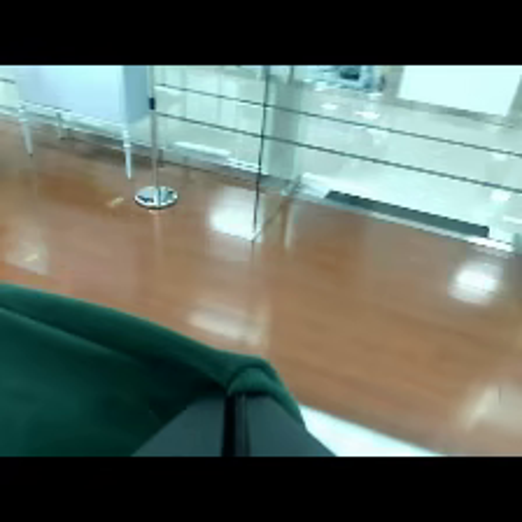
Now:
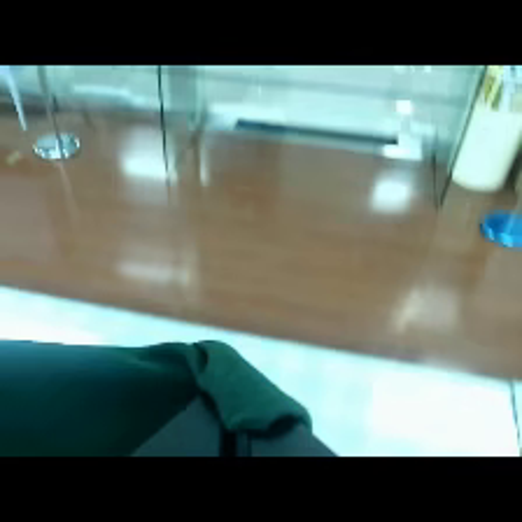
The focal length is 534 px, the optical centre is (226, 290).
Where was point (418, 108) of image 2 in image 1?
[513, 200]
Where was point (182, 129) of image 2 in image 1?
[275, 194]
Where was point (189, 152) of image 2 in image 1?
[278, 217]
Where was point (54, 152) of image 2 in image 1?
[152, 201]
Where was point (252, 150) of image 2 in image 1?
[339, 222]
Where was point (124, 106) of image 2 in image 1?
[223, 166]
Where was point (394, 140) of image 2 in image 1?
[485, 231]
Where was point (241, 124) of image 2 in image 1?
[331, 196]
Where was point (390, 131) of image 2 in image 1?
[481, 220]
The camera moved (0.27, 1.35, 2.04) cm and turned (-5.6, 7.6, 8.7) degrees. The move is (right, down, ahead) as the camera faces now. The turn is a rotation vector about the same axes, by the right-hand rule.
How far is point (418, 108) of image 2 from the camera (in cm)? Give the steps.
Same point in image 1: (513, 200)
Lens distortion: small
Without the rotation = (513, 200) rotated by (5.6, -7.6, -8.7) degrees = (413, 116)
Disparity in y = 116 − 108 = 8 px, too small to triangulate
Depth ≈ 97.4 cm
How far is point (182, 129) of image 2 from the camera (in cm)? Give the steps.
Same point in image 1: (275, 194)
Lens distortion: small
Without the rotation = (275, 194) rotated by (5.6, -7.6, -8.7) degrees = (185, 138)
Disparity in y = 138 − 129 = 9 px, too small to triangulate
Depth ≈ 108.8 cm
